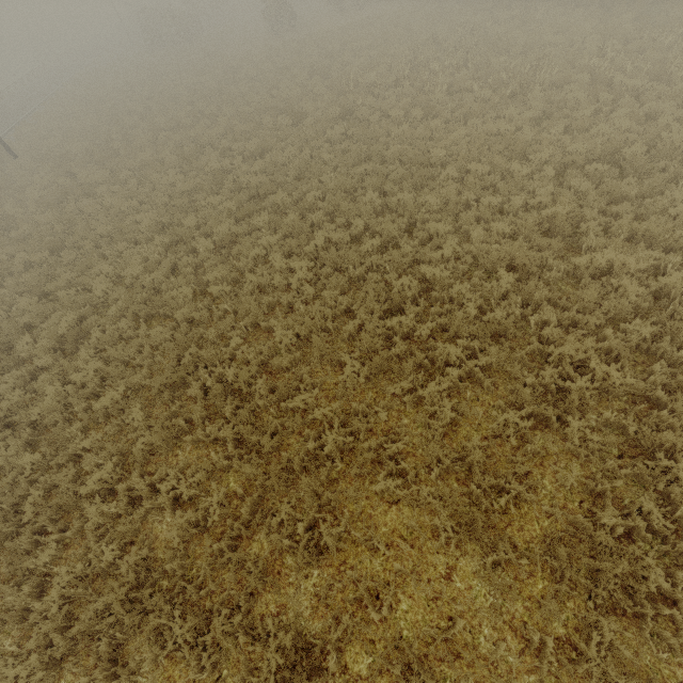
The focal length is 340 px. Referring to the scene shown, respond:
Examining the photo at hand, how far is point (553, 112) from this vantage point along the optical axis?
470 inches

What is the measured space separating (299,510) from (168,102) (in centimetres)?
2619

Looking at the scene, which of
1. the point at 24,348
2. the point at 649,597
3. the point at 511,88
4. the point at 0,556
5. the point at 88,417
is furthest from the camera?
the point at 511,88

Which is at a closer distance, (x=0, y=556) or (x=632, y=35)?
(x=0, y=556)

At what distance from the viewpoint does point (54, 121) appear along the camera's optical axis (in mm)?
25562

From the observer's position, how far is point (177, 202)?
497 inches

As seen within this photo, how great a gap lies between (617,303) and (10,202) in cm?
2401

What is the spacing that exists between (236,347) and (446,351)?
4764 millimetres

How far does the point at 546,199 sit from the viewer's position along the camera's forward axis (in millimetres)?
8672

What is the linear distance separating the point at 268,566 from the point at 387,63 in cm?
2206

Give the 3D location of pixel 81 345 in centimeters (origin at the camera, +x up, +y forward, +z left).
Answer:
(-10, 911, 693)

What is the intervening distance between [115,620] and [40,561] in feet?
7.06

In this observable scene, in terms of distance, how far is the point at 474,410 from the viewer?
5.80m

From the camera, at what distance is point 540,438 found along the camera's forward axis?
566 cm

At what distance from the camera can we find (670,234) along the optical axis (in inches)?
277

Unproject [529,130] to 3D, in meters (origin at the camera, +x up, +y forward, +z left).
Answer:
(6.80, 11.02, -6.08)

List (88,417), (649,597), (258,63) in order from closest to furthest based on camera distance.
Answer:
(649,597), (88,417), (258,63)

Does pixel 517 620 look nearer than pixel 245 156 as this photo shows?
Yes

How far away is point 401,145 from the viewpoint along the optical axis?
1210 cm

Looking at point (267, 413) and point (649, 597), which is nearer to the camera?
point (649, 597)

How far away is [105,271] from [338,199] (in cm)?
766

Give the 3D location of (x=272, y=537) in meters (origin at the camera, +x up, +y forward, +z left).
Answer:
(-2.95, 5.14, 1.04)
